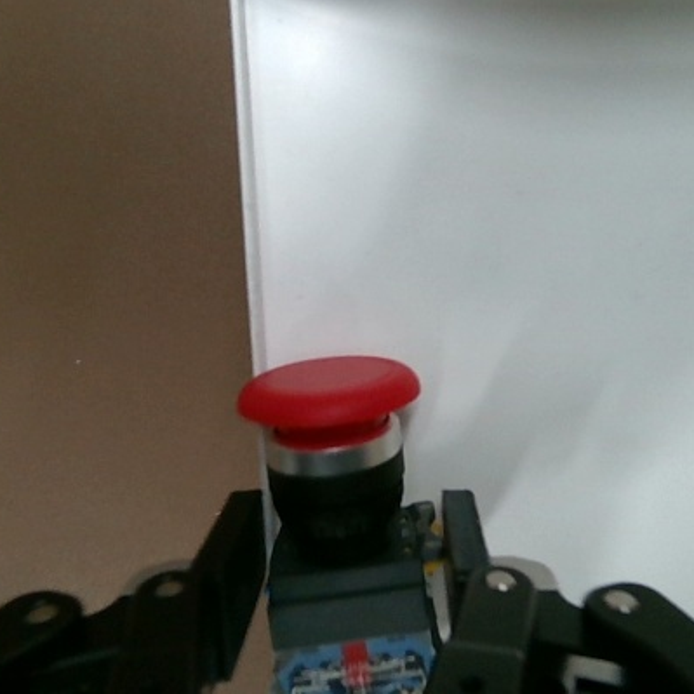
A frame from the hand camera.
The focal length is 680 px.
**Question:** what depth is the red cap at
[centimetres]
**Answer:** 13.7

**Question:** I need the length of the red cap. [centimetres]
**Answer:** 3.9

